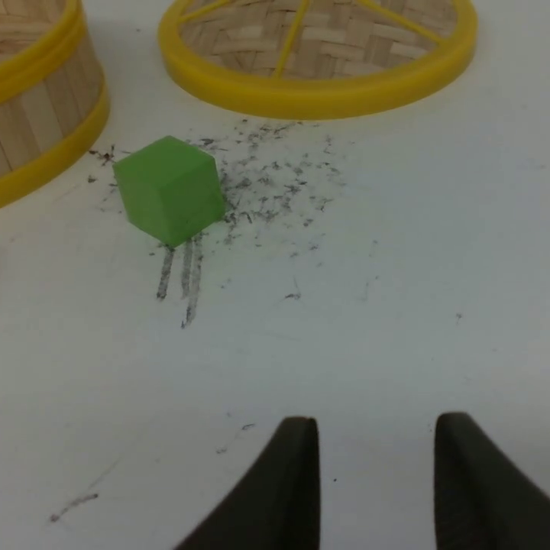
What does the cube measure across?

0.051 metres

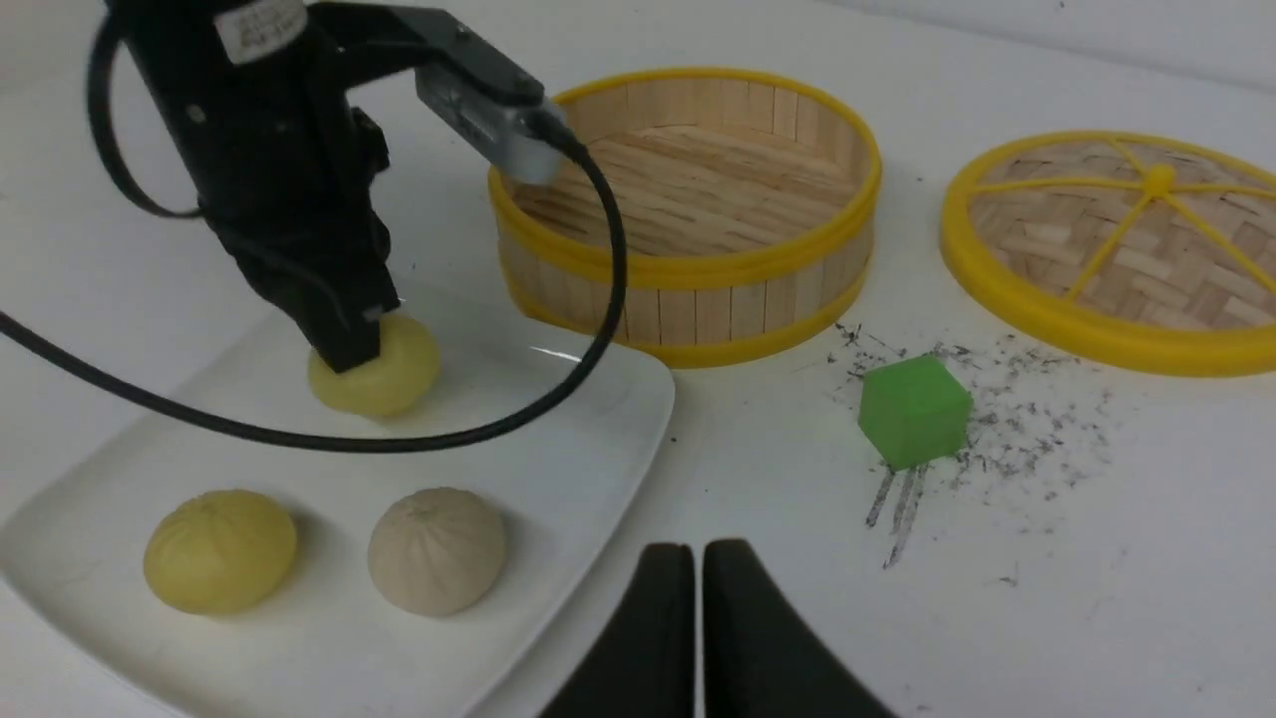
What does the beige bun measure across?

0.055 metres

